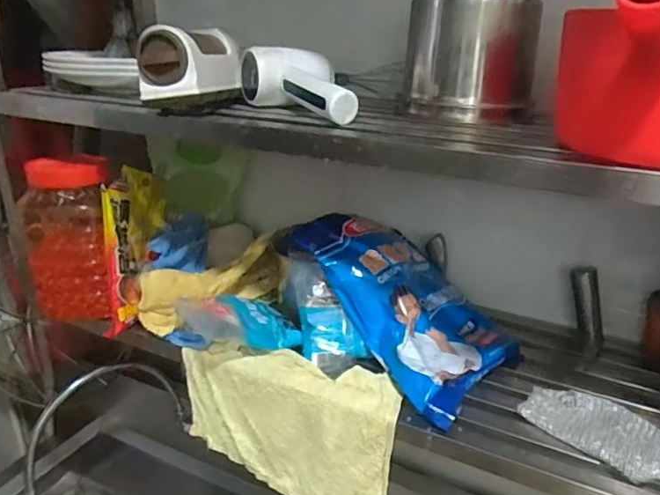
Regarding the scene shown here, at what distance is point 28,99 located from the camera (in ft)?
2.64

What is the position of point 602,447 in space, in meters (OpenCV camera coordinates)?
(0.260, 0.191, 0.492)

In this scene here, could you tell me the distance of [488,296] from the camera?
979mm

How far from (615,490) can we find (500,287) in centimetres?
52.2

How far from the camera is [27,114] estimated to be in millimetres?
806

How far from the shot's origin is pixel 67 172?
70.4 cm

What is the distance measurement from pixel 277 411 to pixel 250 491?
0.75 m

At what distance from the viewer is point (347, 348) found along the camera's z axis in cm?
63.4

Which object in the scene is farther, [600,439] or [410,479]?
[410,479]

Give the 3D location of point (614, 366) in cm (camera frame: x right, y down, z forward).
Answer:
(37.0, 15.5, 67.3)

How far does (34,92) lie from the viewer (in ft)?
2.66

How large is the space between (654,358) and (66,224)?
0.78m

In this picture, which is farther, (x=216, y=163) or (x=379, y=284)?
(x=216, y=163)

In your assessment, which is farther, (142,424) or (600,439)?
(142,424)

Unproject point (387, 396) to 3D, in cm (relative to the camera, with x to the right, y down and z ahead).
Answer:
(6.4, 16.6, 58.4)

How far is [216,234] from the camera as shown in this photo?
84.3 centimetres

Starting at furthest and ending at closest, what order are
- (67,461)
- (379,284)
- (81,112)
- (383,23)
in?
(67,461), (81,112), (383,23), (379,284)

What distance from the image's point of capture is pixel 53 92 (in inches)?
33.11

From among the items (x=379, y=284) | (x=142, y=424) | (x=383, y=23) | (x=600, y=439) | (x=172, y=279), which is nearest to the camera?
(x=600, y=439)

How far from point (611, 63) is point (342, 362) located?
42.0 cm

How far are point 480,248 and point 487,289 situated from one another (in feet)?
0.25

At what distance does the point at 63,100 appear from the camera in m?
0.87

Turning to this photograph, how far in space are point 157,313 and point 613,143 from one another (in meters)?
0.56
